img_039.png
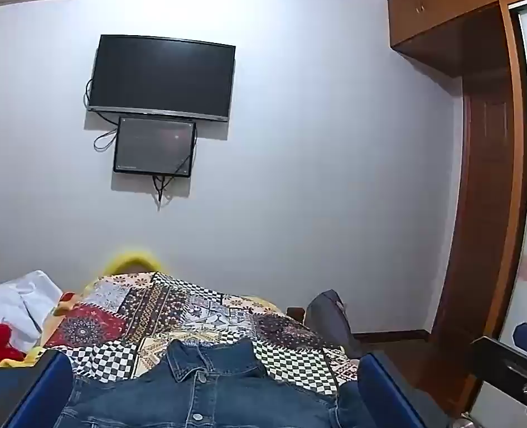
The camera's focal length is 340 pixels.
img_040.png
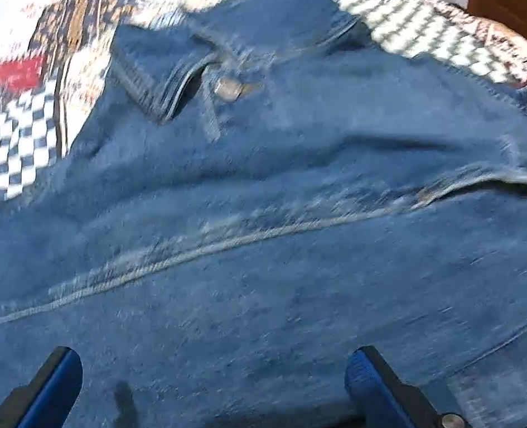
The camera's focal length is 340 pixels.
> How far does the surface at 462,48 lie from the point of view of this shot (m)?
0.29 metres
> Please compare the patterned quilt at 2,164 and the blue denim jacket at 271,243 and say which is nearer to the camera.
the blue denim jacket
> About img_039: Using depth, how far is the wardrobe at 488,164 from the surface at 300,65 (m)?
1.43 metres
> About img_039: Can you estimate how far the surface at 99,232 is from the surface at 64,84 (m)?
0.87 metres
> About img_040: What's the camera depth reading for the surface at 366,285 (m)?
0.14 metres
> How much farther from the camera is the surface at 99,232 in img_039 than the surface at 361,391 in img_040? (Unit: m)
1.61 metres
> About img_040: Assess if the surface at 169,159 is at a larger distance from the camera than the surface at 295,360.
yep
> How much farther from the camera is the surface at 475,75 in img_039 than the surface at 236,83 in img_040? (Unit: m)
1.87 metres
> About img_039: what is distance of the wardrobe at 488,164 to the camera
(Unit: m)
2.01 metres
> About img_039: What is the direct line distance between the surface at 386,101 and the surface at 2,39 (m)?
2.46 metres
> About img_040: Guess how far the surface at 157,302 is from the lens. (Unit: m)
0.15 metres
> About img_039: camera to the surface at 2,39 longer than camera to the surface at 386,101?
nope
